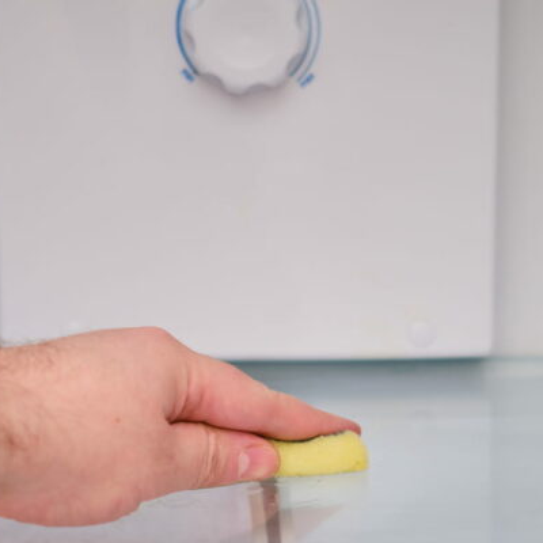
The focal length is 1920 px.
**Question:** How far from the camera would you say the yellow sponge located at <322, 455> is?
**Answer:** About 73.7 cm.

